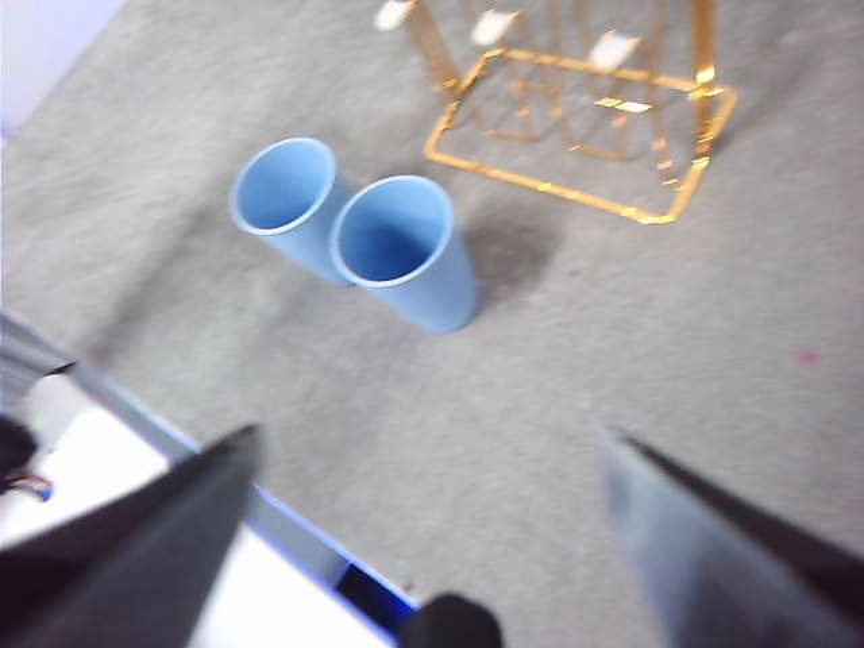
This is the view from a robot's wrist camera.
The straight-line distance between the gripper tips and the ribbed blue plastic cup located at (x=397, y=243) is 13.0 inches.
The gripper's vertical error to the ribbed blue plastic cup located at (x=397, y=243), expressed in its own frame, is 1.4 inches down.
